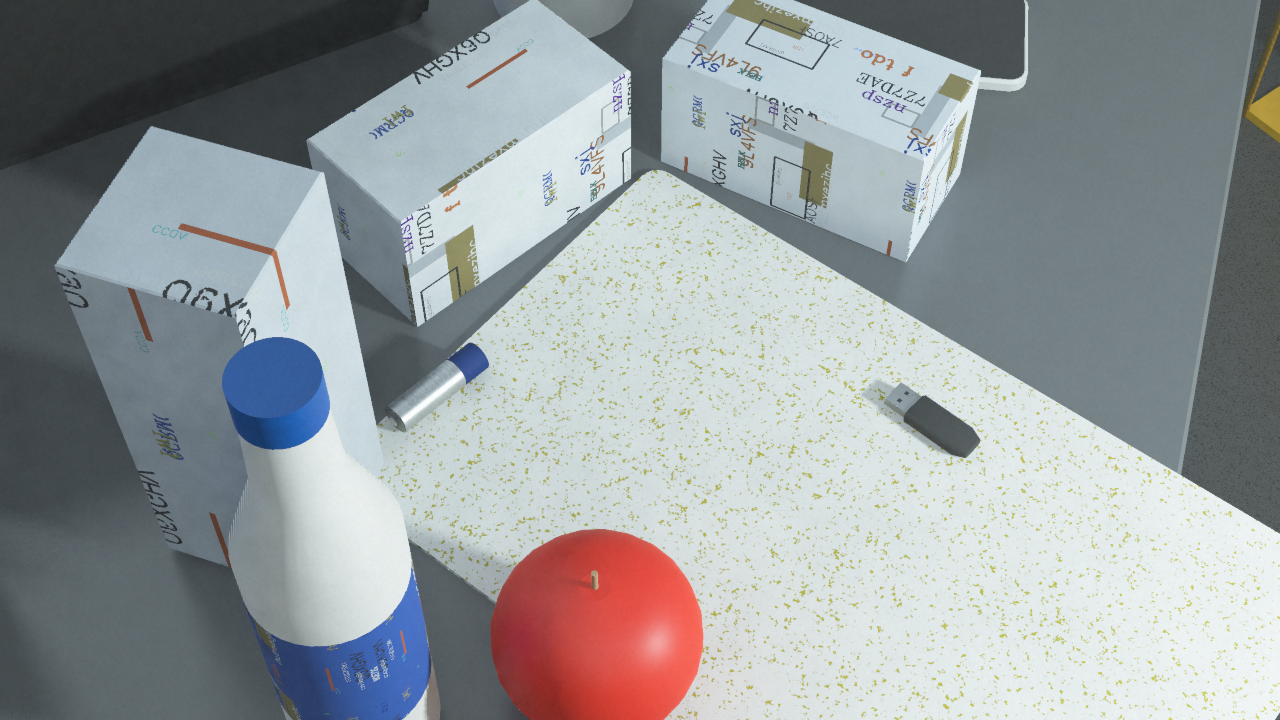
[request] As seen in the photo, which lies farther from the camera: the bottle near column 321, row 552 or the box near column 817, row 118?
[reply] the box
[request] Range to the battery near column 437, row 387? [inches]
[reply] 32.1 inches
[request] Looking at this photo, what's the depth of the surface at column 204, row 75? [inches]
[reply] 36.2 inches
